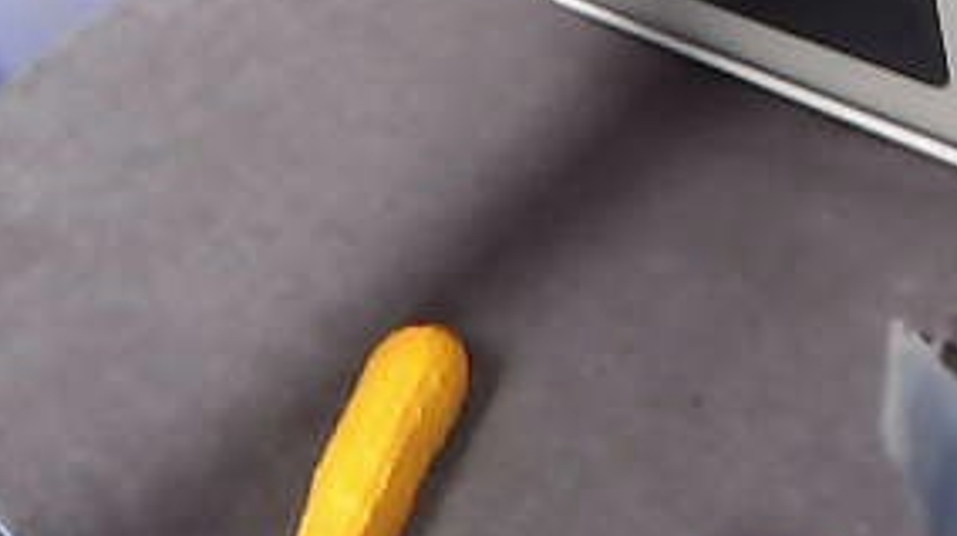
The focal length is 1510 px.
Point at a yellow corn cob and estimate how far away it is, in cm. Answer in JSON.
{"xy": [385, 463], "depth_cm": 65.5}
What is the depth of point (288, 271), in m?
0.808
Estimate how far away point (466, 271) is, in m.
0.762
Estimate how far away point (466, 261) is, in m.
0.766
